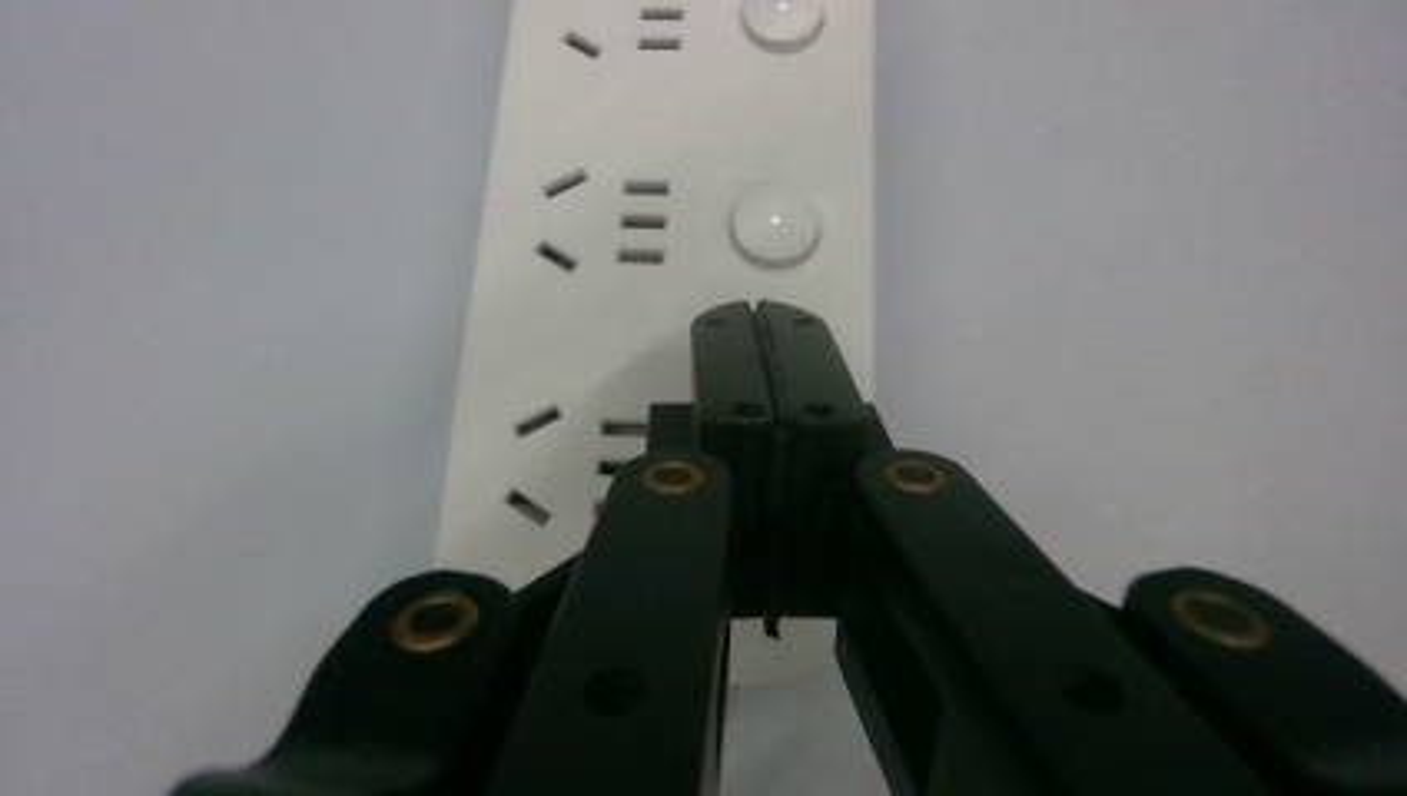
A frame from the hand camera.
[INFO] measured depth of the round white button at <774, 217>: 12 centimeters
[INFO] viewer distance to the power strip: 13 centimeters
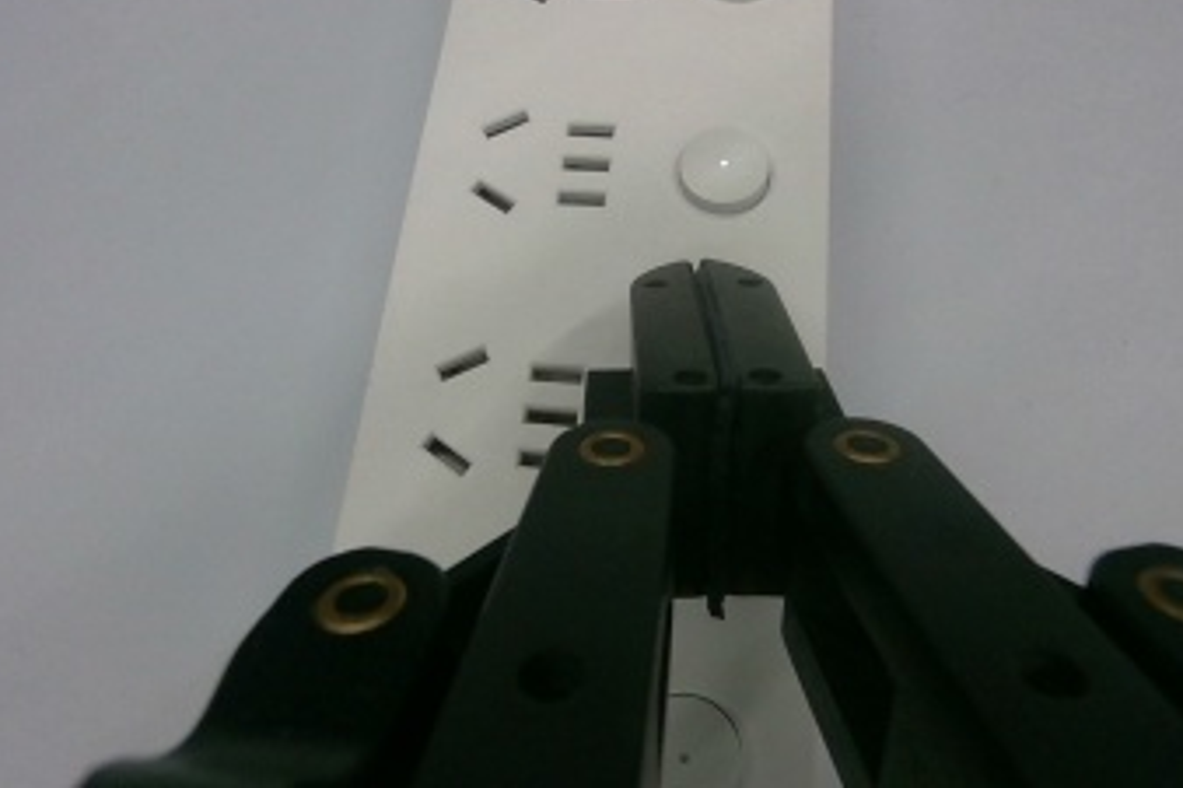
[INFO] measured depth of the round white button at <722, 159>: 12 centimeters
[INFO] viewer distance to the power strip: 13 centimeters
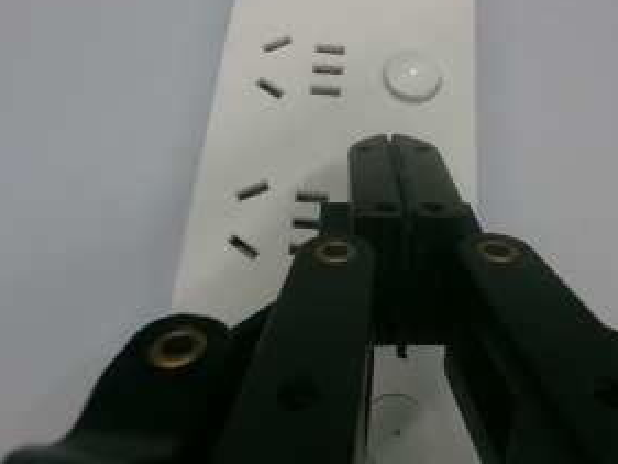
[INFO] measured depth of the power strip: 13 centimeters
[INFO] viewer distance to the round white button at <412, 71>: 13 centimeters
